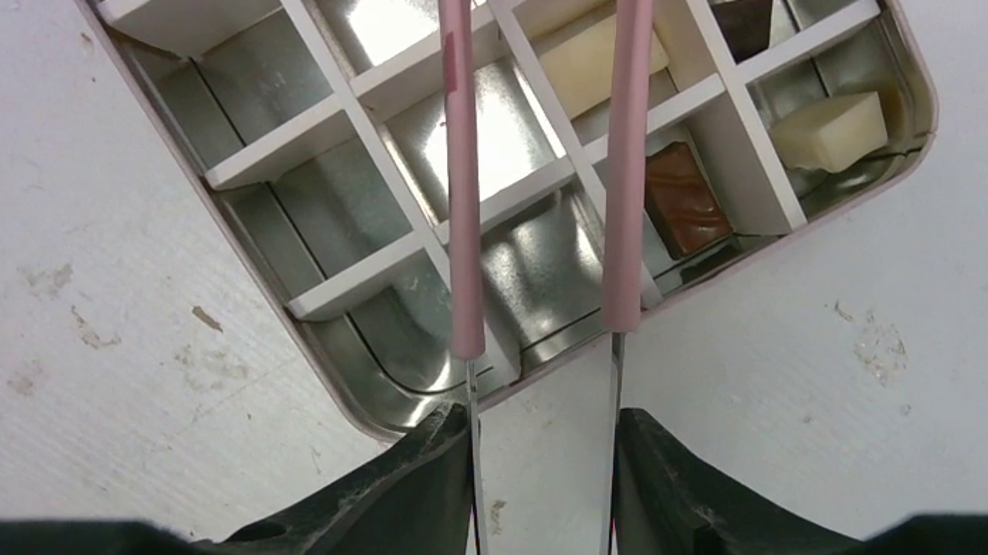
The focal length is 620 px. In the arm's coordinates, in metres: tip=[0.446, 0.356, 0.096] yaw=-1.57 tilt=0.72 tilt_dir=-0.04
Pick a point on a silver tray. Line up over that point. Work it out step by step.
Silver tray: pixel (288, 85)
Going straight down, the gripper lands at: (537, 377)
Offset right in the image ≈ -0.082 m
Offset up in the image ≈ 0.093 m
Image right, in the arm's axes = (cos(yaw), sin(yaw)) = (cos(-1.57), sin(-1.57)) = (0.001, -1.000)
Image up, in the arm's axes = (-sin(yaw), cos(yaw)) = (1.000, 0.001)
Move = offset right * image right + offset up * image up = -0.082 * (0.001, -1.000) + 0.093 * (1.000, 0.001) = (0.093, 0.082) m
New position = tip + move = (0.446, 0.356) + (0.093, 0.082) = (0.539, 0.438) m
Length of the move = sqrt(0.093^2 + 0.082^2) = 0.124 m
Lined up before the move (within 0.02 m)? 0.124 >= 0.02, so no
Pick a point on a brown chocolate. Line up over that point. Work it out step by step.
Brown chocolate: pixel (684, 212)
Going straight down, the gripper lands at: (537, 377)
Offset right in the image ≈ 0.048 m
Offset up in the image ≈ 0.052 m
Image right, in the arm's axes = (cos(yaw), sin(yaw)) = (cos(-1.57), sin(-1.57)) = (0.001, -1.000)
Image up, in the arm's axes = (-sin(yaw), cos(yaw)) = (1.000, 0.001)
Move = offset right * image right + offset up * image up = 0.048 * (0.001, -1.000) + 0.052 * (1.000, 0.001) = (0.052, -0.048) m
New position = tip + move = (0.446, 0.356) + (0.052, -0.048) = (0.498, 0.308) m
Length of the move = sqrt(0.052^2 + (-0.048)^2) = 0.071 m
Lined up before the move (within 0.02 m)? 0.071 >= 0.02, so no
